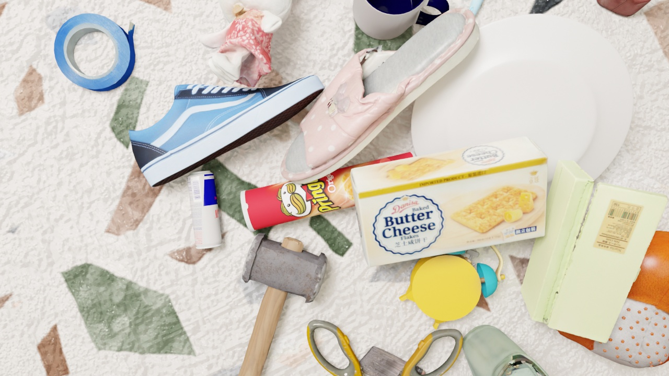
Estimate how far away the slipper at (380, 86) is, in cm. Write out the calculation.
Opposite edges: (282, 176), (468, 10)
True size across the view ≈ 27.9 cm
Apparent size = √((468 - 282)² + (176 - 10)²) = 249 px
Focal length ≈ 480 px
Distance = focal length × true size / apparent size = 480 × 27.9 / 249 = 53.8 cm
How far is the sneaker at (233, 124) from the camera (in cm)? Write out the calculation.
Opposite edges: (139, 167), (318, 76)
True size across the view ≈ 23.7 cm
Apparent size = √((318 - 139)² + (167 - 76)²) = 201 px
Distance = focal length × true size / apparent size = 480 × 23.7 / 201 = 56.6 cm
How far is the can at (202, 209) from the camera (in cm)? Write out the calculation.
Opposite edges: (200, 171), (209, 248)
True size across the view ≈ 9.7 cm
Apparent size = √((209 - 200)² + (248 - 171)²) = 78 px
Distance = focal length × true size / apparent size = 480 × 9.7 / 78 = 59.7 cm
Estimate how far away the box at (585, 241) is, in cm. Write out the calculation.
Opposite edges: (612, 185), (557, 330)
True size across the view ≈ 17.4 cm
Apparent size = √((612 - 557)² + (330 - 185)²) = 155 px
Distance = focal length × true size / apparent size = 480 × 17.4 / 155 = 53.9 cm
